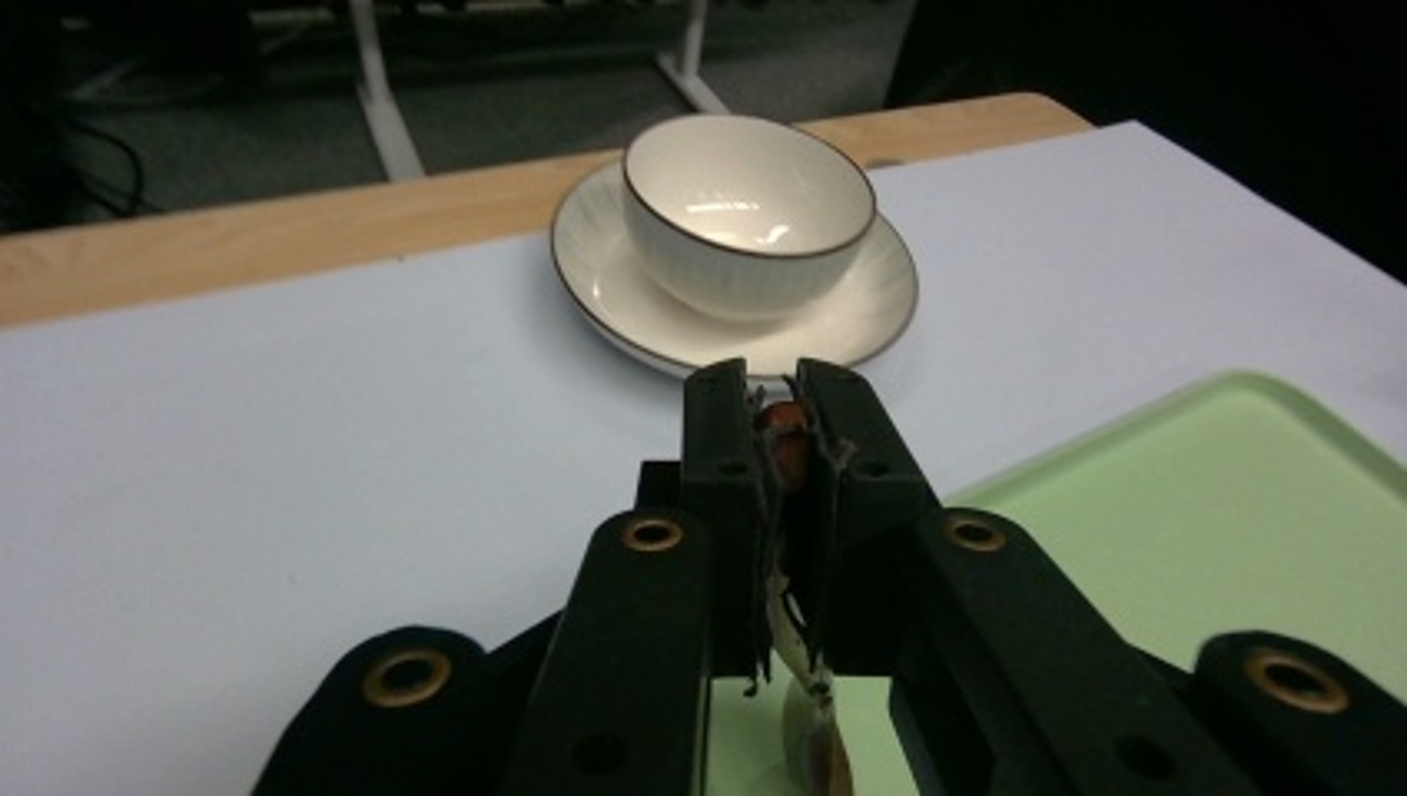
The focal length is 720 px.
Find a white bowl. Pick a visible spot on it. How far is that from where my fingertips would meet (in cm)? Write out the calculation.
Where the fingertips would meet: at (765, 446), depth ~ 11.4 cm
White bowl: at (748, 200), depth ~ 36.6 cm
Ahead = object depth - fingertip depth = 36.6 - 11.4 = 25.2 cm
Right of the fingertips ~ 1.3 cm
Down from the fingertips ~ -10.8 cm
Total distance = sqrt(ahead**2 + right**2 + down**2) = sqrt(25.2**2 + 1.3**2 + (-10.8)**2) = 27.4 cm
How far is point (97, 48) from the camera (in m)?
1.564
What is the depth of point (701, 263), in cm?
29.5
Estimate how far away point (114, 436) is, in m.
0.274
